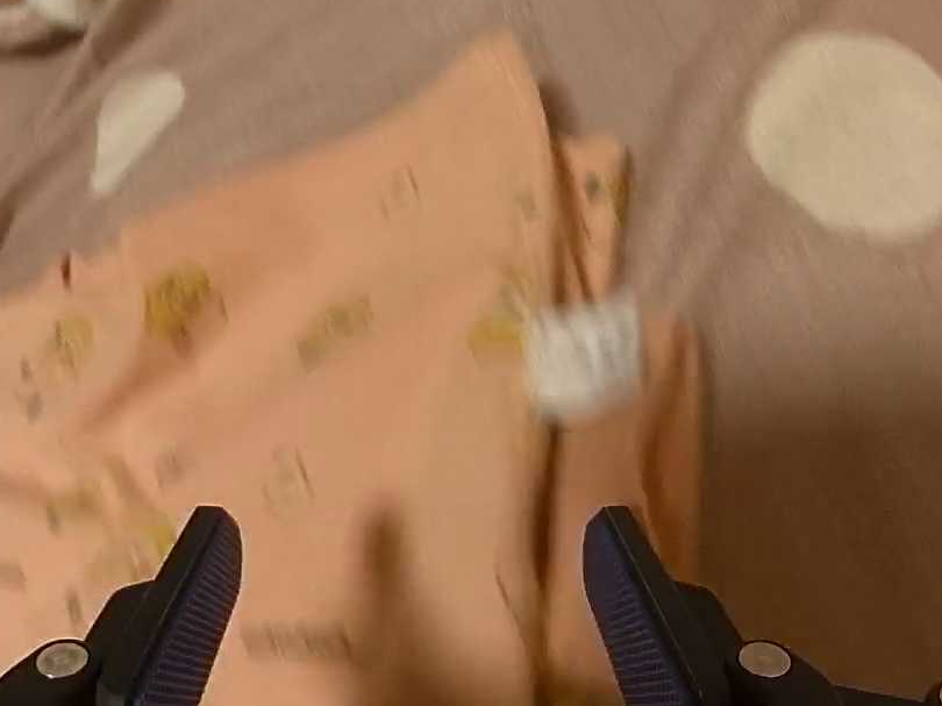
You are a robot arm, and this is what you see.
Suppose the picture is rotated 270 degrees counterclockwise. Is the peach garment at 299,344 then in the bottom or top half? top
Which vertical edge of the frame is the closest one to the peach garment at 299,344, right or left? left
